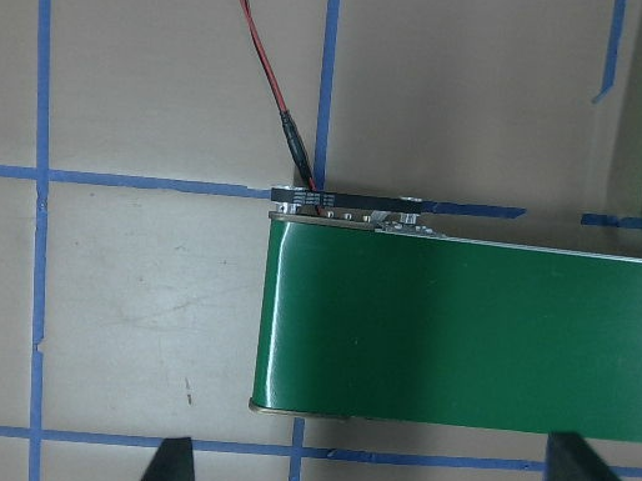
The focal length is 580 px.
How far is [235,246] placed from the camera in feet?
1.69

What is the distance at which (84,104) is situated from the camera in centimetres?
49.4

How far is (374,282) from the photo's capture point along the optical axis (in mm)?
445

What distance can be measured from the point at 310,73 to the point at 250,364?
0.26 m

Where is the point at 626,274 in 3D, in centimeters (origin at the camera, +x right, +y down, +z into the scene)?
(23.8, 2.6, 45.1)

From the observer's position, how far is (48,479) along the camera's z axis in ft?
1.77

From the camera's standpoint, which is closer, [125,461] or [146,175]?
[146,175]

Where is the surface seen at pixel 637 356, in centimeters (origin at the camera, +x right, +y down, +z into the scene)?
(25.2, 9.3, 46.1)

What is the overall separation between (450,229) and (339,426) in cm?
20.9

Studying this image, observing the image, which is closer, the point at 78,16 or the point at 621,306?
the point at 621,306

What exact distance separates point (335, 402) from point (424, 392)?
0.07 meters

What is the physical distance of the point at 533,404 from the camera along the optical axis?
0.46 metres

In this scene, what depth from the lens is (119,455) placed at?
1.762ft

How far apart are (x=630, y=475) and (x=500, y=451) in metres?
0.13

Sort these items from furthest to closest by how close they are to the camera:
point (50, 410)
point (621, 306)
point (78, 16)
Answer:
point (50, 410) → point (78, 16) → point (621, 306)

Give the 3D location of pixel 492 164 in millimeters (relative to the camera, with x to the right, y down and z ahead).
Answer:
(151, -67, 511)

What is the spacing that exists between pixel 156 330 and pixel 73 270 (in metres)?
0.09

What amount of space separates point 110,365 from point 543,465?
41.5 cm

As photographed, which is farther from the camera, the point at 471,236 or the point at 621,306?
the point at 471,236

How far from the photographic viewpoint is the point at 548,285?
0.45 m

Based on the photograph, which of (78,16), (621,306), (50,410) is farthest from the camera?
(50,410)

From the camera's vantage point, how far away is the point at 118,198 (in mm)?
506

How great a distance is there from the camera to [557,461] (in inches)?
5.44
